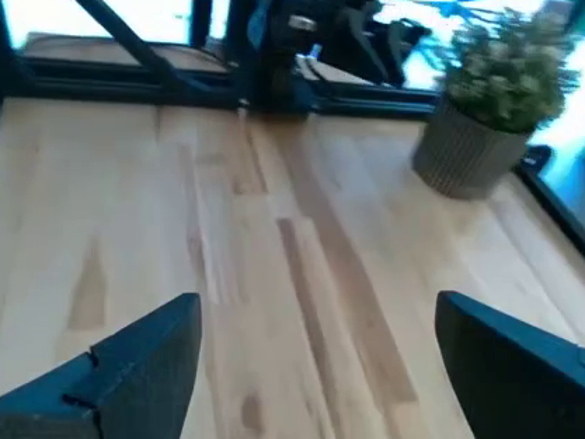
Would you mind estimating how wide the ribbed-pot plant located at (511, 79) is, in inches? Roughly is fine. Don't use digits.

five inches

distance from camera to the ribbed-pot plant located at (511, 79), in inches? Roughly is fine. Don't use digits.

twenty inches

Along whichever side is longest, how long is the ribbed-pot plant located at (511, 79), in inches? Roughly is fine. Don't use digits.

nine inches

